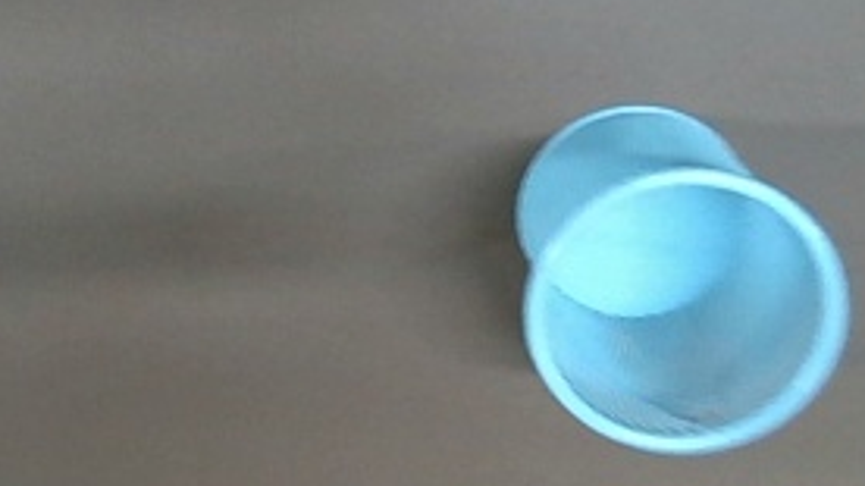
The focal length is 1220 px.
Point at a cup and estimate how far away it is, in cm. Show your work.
Location: (681, 283)
Endpoints: (528, 173), (801, 408)
Apparent size = sqrt((801 - 528)^2 + (408 - 173)^2) = 360 px
Real size: about 12.3 cm
Depth = focal length * real size / apparent size = 1220 * 12.3 / 360 = 41.7 cm
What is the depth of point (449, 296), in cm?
46.7
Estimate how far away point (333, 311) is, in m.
0.476
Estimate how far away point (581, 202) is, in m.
0.369
